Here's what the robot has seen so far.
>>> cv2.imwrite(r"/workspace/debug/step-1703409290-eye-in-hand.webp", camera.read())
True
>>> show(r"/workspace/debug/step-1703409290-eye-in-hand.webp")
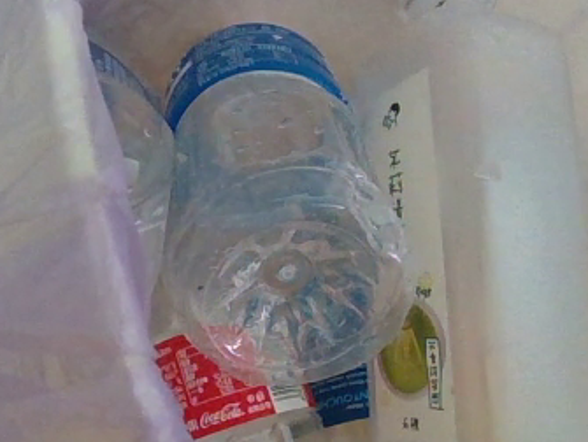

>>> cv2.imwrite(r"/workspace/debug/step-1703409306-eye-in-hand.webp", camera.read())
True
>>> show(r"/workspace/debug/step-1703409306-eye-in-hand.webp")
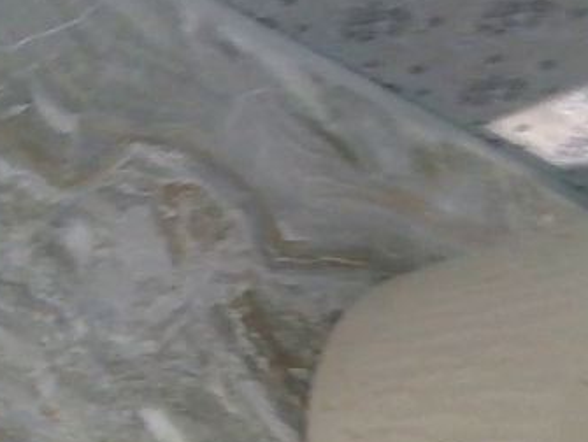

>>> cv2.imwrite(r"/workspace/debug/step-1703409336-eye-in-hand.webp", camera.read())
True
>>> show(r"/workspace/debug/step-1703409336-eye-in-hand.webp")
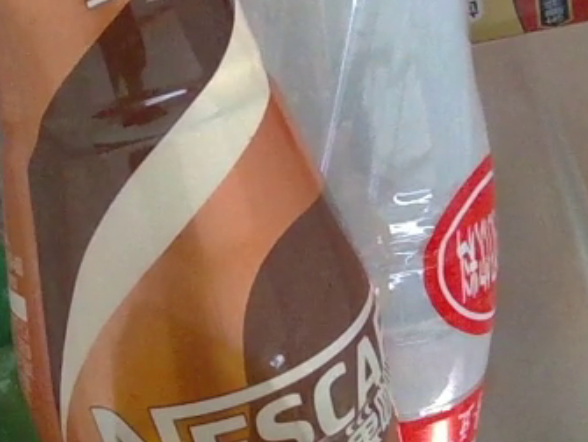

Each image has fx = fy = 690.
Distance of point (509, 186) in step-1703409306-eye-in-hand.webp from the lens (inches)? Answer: 22.9
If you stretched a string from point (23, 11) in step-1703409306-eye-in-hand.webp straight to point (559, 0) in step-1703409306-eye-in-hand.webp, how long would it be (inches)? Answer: 12.5
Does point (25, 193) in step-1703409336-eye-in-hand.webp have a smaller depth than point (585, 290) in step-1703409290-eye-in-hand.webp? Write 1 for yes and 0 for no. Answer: 1
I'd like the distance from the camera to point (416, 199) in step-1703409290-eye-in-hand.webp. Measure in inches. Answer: 8.1
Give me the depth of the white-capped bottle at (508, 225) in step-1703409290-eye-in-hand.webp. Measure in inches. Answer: 8.0
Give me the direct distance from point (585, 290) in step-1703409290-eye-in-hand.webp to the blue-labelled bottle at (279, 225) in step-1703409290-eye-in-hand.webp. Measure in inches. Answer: 4.0
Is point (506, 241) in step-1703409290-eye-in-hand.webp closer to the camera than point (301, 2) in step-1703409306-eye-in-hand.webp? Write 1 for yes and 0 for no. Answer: 1
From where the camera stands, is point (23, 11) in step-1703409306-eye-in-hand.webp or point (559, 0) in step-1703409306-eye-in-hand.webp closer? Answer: point (23, 11) in step-1703409306-eye-in-hand.webp
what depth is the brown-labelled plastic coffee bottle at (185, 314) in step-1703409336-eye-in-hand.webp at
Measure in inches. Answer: 3.2
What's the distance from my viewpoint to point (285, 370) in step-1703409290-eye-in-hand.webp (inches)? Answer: 7.0
